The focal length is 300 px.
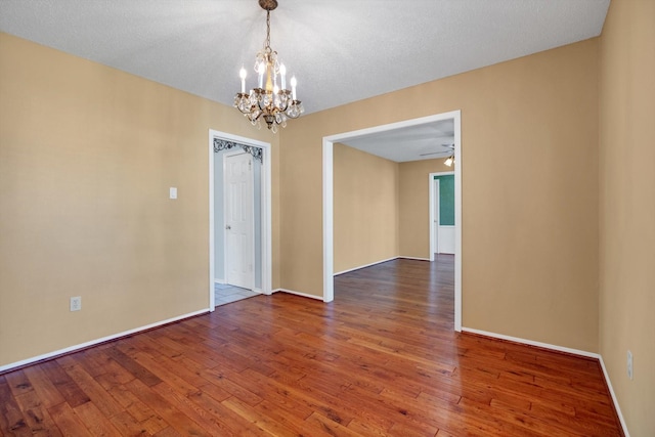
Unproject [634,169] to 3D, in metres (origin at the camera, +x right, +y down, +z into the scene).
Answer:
(1.51, -0.24, 1.48)

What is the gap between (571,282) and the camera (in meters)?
2.48

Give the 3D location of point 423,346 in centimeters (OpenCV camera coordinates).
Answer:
(85, 114, 268)

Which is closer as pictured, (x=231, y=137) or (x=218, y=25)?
(x=218, y=25)

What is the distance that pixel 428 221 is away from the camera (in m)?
7.34

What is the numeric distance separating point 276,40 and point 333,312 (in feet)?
9.43

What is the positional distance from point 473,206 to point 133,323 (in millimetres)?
3555

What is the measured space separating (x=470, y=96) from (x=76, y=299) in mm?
4071

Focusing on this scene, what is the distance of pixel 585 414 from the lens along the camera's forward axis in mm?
1749

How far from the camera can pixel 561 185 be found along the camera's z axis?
251 cm

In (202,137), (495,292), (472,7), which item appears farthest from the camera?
(202,137)

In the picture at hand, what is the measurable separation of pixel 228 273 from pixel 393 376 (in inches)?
141

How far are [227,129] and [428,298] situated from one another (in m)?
3.50

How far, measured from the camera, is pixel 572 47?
2.47m

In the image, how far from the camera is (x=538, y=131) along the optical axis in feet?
8.53

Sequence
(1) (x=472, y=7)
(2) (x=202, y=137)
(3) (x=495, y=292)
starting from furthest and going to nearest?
1. (2) (x=202, y=137)
2. (3) (x=495, y=292)
3. (1) (x=472, y=7)

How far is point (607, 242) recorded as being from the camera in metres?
2.10

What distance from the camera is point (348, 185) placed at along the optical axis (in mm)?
6105

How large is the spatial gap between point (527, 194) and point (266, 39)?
257 cm

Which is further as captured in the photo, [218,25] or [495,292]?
[495,292]

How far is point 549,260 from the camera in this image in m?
2.57

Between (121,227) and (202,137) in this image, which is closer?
(121,227)

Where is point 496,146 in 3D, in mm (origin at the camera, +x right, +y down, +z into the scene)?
(1572, -665, 2797)
